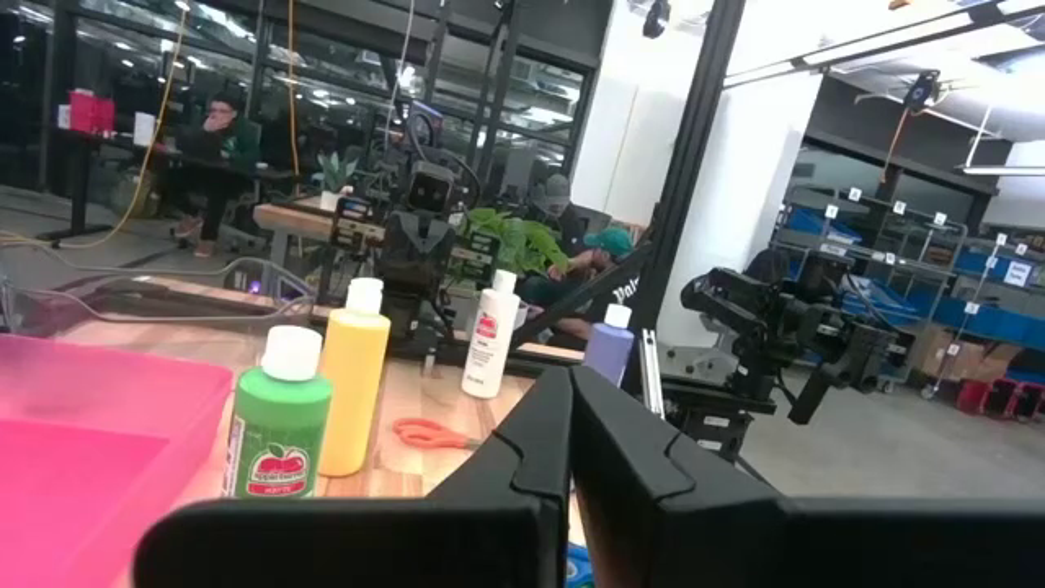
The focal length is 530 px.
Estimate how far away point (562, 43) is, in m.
3.905
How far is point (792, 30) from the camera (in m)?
3.178
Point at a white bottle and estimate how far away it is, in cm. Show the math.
Pixel: (498, 302)
Edge pixels: (477, 395), (506, 271)
Size in pixels = √((506 - 477)² + (395 - 271)²) = 127 px
Actual size ≈ 16.3 cm
Depth = focal length · actual size / size in pixels = 530 · 16.3 / 127 = 68.0 cm
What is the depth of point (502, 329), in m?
0.662
